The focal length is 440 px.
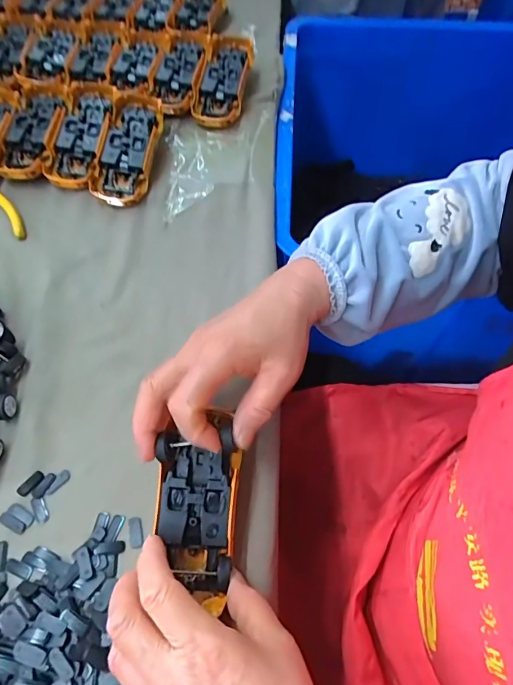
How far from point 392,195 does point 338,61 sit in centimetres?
57.6

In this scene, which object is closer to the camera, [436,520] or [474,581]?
[474,581]

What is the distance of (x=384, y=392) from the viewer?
0.49m

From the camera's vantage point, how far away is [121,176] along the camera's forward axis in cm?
46.0

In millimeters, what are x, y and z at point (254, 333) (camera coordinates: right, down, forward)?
(-1, -6, 271)

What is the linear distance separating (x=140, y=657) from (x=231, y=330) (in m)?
0.17

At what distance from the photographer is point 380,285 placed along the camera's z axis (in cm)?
31.2

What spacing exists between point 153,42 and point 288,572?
2.336 ft

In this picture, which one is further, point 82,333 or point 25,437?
point 82,333

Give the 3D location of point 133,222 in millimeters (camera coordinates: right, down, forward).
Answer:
(-123, -120, 441)

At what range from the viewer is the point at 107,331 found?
38.3cm

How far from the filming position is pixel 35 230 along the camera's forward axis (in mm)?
435

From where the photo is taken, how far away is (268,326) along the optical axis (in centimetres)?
27.4

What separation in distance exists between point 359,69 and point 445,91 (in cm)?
19.9

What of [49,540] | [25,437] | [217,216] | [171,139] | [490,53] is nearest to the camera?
[49,540]

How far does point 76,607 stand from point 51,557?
0.123ft

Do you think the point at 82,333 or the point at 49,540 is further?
the point at 82,333

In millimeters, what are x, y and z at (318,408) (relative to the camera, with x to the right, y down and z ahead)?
(71, 75, 506)

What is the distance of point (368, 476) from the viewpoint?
476mm

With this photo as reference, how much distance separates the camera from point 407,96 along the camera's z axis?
889 millimetres

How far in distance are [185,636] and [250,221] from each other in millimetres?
359

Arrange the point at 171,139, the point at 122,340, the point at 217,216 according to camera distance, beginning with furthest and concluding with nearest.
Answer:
the point at 171,139
the point at 217,216
the point at 122,340

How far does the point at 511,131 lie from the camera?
0.99 m
